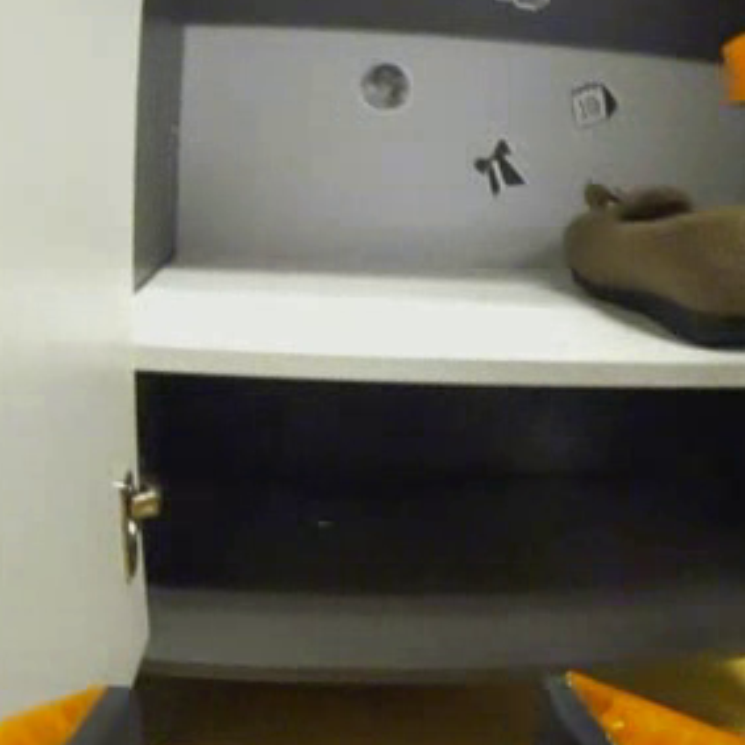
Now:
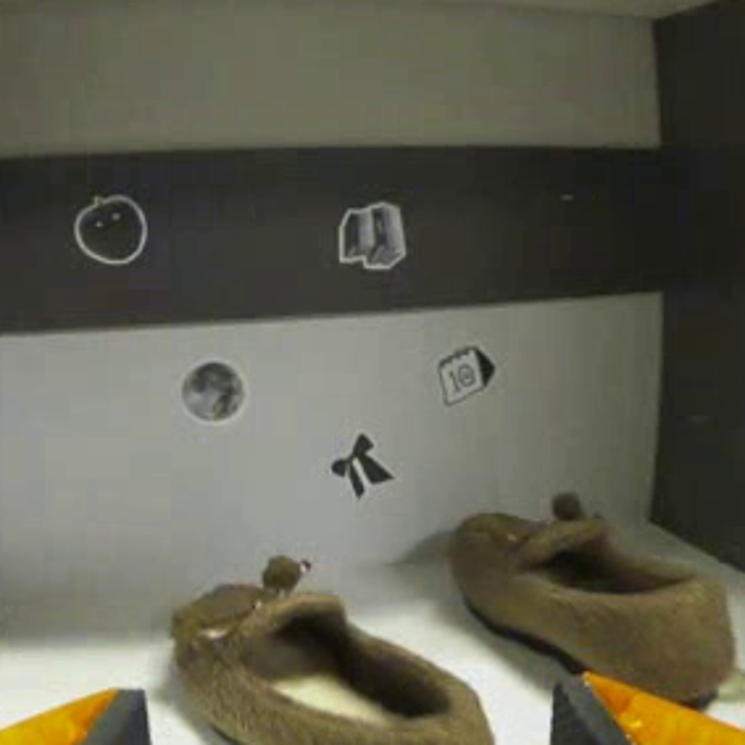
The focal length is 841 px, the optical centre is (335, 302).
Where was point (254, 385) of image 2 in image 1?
[418, 86]
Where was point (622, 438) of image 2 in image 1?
[726, 182]
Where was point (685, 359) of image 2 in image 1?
out of view
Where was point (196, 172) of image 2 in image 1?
out of view
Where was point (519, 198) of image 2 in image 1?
out of view
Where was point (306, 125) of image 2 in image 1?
out of view
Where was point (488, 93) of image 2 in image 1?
out of view
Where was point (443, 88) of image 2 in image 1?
out of view
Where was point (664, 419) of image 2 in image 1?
out of view
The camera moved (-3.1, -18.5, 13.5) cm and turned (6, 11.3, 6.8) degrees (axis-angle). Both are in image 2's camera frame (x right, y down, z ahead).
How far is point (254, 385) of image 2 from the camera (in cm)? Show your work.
In image 1: (418, 86)
Lens distortion: too large to triangulate
Estimated depth ≈ 53.4 cm
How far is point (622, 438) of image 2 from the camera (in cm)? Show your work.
In image 1: (726, 182)
Lens distortion: too large to triangulate
Estimated depth ≈ 60.6 cm
